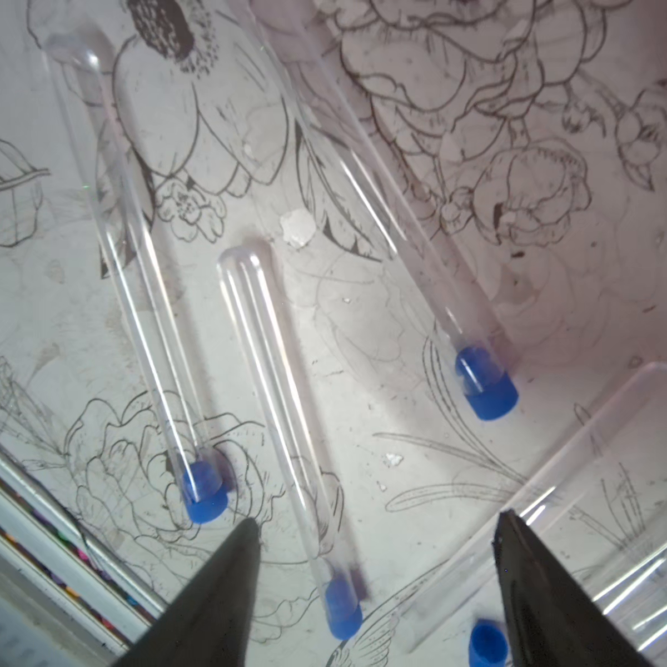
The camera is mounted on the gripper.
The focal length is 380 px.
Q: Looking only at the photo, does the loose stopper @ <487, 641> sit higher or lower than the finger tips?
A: Lower
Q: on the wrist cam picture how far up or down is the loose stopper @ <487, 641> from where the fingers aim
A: 9.9 centimetres down
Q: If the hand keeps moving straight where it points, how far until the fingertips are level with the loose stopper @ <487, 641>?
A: About 2.7 centimetres
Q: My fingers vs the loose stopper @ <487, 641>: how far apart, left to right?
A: 4.6 centimetres right
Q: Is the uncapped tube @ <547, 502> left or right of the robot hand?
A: Right
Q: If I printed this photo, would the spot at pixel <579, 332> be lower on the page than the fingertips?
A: No
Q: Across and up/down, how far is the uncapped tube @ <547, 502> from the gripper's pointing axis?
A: 6.3 centimetres right, then 3.0 centimetres down
